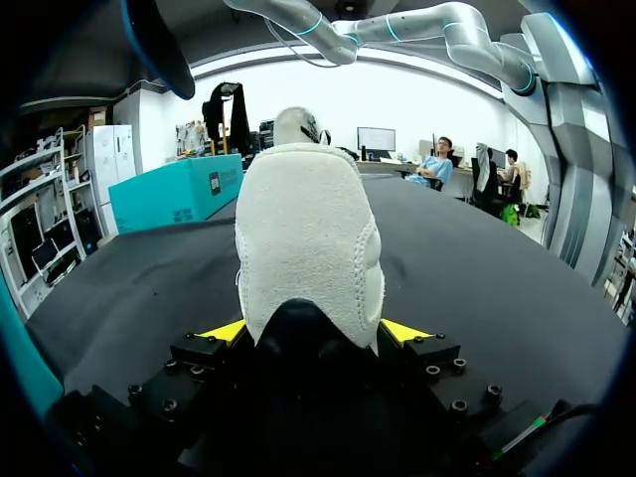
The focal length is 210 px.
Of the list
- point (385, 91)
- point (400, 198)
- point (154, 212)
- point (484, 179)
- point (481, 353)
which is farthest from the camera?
point (385, 91)

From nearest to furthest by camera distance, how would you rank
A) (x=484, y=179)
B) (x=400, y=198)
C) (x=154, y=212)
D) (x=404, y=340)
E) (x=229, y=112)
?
(x=404, y=340), (x=154, y=212), (x=400, y=198), (x=484, y=179), (x=229, y=112)

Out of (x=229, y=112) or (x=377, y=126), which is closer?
(x=229, y=112)

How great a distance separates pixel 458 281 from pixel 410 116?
141.17 inches

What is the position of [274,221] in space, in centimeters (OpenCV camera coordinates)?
(-1.5, -0.8, 7.6)

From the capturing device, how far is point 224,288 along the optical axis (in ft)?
0.625

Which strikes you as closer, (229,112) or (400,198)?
(400,198)

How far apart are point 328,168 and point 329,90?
11.088 ft

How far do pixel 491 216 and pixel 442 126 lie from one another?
357.2 cm

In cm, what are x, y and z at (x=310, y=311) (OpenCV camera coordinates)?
(-0.2, 2.5, 7.3)

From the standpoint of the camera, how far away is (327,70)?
7.915 feet

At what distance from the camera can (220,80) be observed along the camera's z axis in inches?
93.49

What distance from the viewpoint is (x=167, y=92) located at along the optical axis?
2.314 meters

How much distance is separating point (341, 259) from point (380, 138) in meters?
3.307

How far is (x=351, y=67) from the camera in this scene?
2388 mm

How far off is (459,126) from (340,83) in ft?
7.447

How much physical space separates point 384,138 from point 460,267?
3194 mm

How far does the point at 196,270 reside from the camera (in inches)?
8.77

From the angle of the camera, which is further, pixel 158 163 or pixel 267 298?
pixel 158 163

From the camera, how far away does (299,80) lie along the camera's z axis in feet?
8.134

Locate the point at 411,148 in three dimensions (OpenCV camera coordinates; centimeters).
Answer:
(156.8, -156.0, 294.3)

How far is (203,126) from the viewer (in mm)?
2680

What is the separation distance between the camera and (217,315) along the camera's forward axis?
0.512ft
